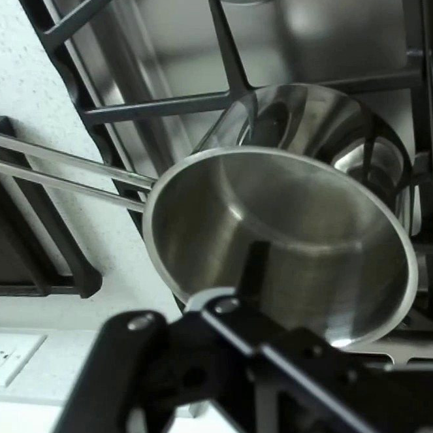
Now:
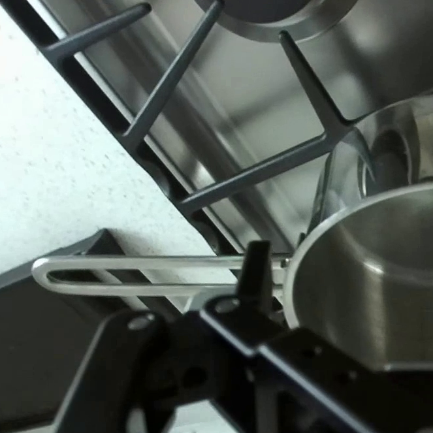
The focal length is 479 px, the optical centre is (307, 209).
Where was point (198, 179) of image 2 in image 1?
[109, 97]
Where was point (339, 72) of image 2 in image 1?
[265, 42]
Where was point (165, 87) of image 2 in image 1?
[97, 0]
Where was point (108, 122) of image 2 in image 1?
[34, 17]
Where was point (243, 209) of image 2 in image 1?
[145, 138]
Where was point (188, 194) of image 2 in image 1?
[95, 107]
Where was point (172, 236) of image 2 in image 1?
[71, 143]
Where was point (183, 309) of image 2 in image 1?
[65, 216]
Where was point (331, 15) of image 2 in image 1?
out of view
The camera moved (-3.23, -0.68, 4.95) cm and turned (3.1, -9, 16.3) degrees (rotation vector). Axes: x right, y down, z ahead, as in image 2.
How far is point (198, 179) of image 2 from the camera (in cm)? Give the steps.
In image 1: (109, 97)
Lens distortion: small
With the camera's turn undone = (109, 97) rotated by (-3.1, 9, -16.3) degrees = (175, 175)
Parallax in x = 175 - 198 = -23 px
Pixels from centre = 175 - 307 = -132 px
Depth = (focal length × move right - pixels from centre × move ahead) / parallax = (479 × (-3.23) - (-132) × 4.95) / (-23) = (-1547.17 - (-653.4)) / (-23) = -893.77 / (-23) = 38.9 cm
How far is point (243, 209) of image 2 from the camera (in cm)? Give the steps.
In image 1: (145, 138)
Lens distortion: small
With the camera's turn undone = (145, 138) rotated by (-3.1, 9, -16.3) degrees = (216, 202)
Parallax in x = 216 - 243 = -27 px
Pixels from centre = 216 - 307 = -91 px
Depth = (focal length × move right - pixels from centre × move ahead) / parallax = (479 × (-3.23) - (-91) × 4.95) / (-27) = (-1547.17 - (-450.45)) / (-27) = -1096.72 / (-27) = 40.6 cm
